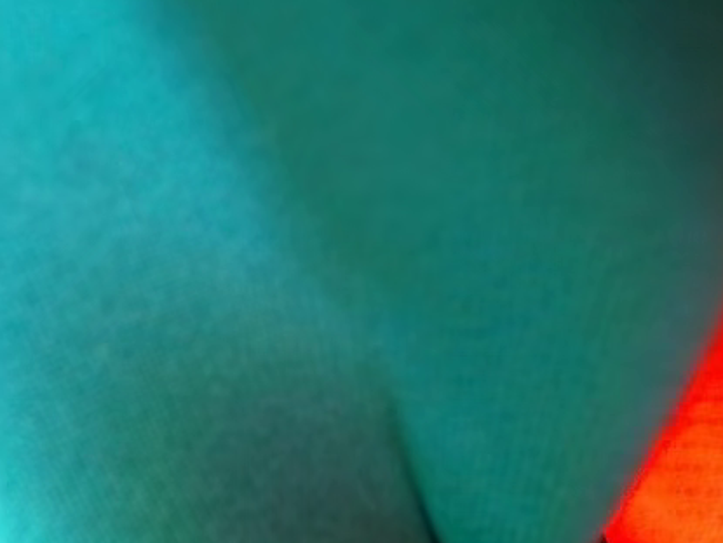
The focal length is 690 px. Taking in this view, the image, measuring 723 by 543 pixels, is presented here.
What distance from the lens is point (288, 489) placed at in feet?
0.172

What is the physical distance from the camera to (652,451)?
0.206 feet

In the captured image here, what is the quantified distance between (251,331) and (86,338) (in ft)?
0.042

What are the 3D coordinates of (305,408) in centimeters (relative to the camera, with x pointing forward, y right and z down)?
(5.4, -0.4, 1.1)

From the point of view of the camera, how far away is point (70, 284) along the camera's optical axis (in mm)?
53

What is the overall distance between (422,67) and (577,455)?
36mm

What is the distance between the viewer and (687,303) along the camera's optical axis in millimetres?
62

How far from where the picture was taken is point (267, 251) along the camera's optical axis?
0.056 m

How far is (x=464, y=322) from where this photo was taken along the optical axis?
0.189 ft

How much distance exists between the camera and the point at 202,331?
5.4 centimetres

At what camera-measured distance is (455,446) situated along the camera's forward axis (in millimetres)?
57

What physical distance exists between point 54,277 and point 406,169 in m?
0.030

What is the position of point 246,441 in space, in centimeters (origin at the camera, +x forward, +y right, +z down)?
(5.2, -0.9, 1.3)

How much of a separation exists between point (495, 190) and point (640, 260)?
1.4 cm

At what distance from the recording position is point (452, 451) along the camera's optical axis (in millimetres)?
57

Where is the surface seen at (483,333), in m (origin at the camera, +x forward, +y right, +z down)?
(0.058, 0.010, 0.005)

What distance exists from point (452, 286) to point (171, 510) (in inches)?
1.13

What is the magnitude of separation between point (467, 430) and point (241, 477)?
0.75 inches
